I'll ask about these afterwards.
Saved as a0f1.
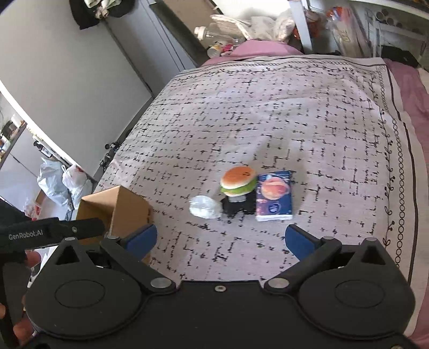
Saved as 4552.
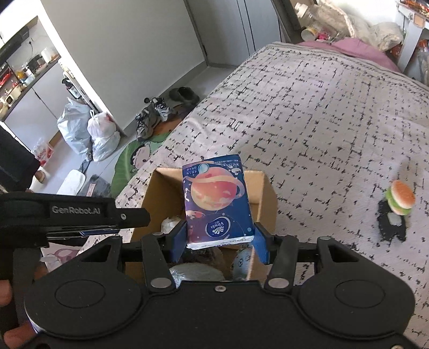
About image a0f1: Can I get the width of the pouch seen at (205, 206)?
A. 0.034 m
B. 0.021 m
A. 0.034 m

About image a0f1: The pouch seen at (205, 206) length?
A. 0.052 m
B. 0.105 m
A. 0.052 m

